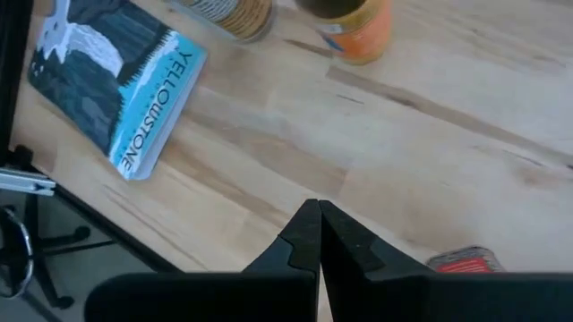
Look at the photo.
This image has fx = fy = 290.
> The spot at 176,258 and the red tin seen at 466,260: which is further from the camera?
the spot at 176,258
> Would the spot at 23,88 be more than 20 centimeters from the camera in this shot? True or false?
true
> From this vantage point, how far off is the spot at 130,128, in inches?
roughly 11.8 inches
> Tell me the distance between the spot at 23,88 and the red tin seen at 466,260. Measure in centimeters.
roughly 53.3 centimeters
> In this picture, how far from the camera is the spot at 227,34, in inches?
roughly 9.9 inches
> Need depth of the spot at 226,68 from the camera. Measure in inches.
roughly 10.5 inches
